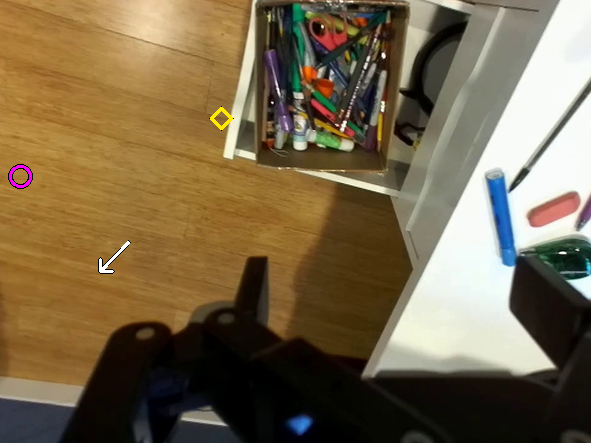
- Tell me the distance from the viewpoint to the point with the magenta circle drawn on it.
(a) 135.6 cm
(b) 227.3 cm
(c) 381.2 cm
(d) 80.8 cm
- a
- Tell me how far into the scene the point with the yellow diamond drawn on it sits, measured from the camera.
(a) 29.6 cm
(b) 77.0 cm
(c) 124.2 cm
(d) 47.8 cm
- c
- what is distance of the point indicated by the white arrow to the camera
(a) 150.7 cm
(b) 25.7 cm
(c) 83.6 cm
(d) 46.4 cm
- a
